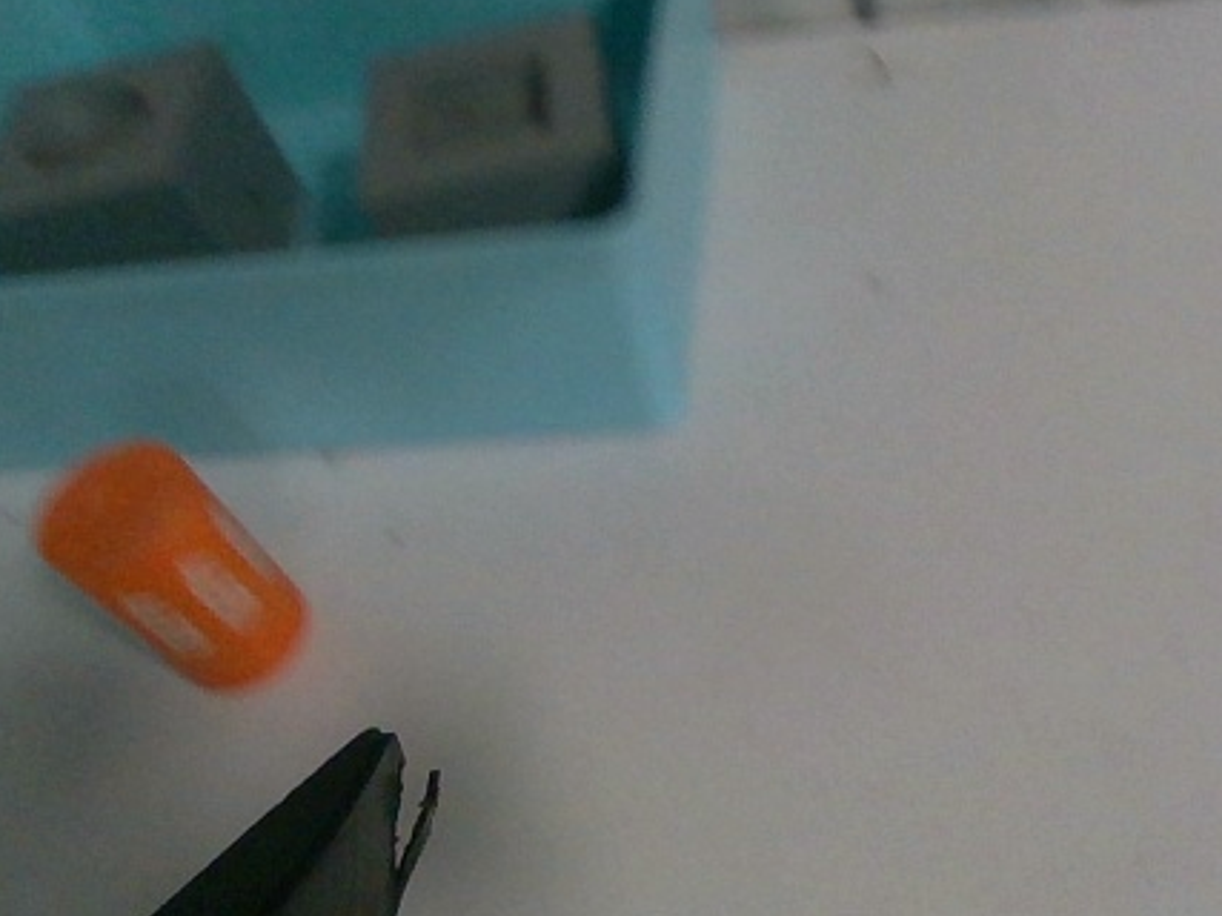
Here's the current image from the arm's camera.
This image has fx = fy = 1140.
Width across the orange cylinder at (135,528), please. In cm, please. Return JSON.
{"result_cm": 4.2}

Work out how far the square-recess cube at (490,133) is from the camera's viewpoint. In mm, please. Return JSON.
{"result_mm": 421}

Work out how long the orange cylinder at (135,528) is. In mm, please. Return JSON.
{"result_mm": 89}

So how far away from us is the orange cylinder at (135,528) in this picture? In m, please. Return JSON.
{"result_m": 0.322}

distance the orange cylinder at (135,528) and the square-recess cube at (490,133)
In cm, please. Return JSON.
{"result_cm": 19.1}

